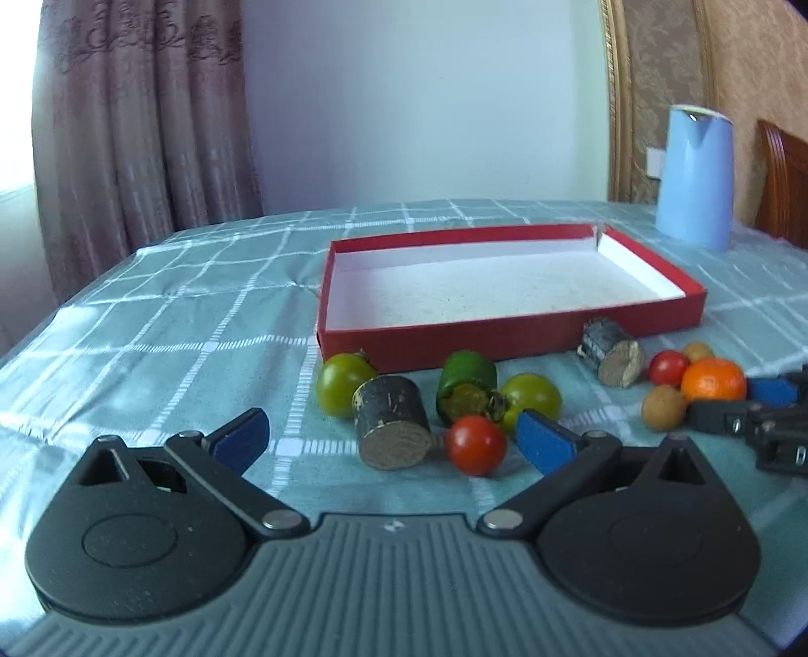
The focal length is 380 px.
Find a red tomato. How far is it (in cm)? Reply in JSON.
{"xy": [475, 445], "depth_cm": 15.2}
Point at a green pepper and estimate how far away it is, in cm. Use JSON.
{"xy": [465, 387], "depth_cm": 18.0}
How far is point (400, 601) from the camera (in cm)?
4.2
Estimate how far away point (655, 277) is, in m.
0.307
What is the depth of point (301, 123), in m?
1.157
